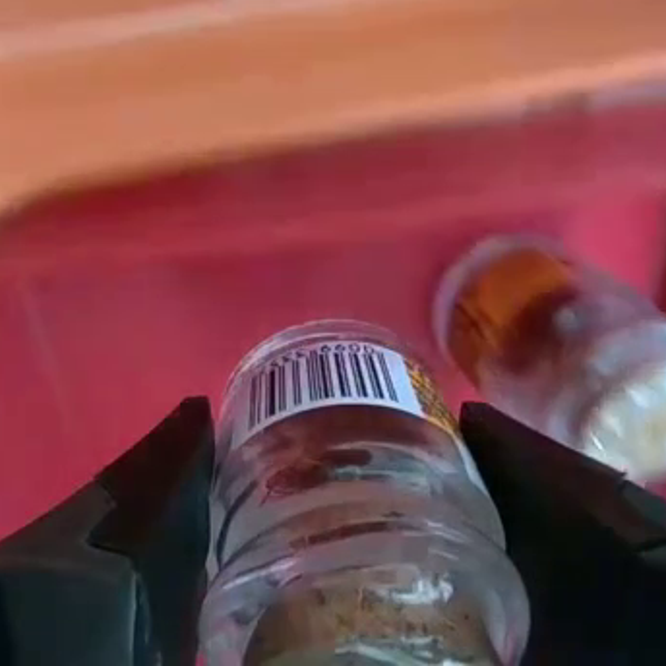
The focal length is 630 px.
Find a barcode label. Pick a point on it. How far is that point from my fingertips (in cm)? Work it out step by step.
Where the fingertips would meet: pixel (339, 428), depth ≈ 10.9 cm
Barcode label: pixel (332, 374), depth ≈ 9.2 cm
Forward = object depth − fingertip depth = 9.2 − 10.9 = -1.7 cm
Right of the fingertips ≈ -0.3 cm
Down from the fingertips ≈ -1.1 cm
Total distance = √(forward² + right² + down²) = √((-1.7)² + (-0.3)² + (-1.1)²) = 2.0 cm
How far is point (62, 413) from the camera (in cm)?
16.0
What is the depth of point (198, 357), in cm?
16.1
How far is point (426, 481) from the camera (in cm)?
7.4
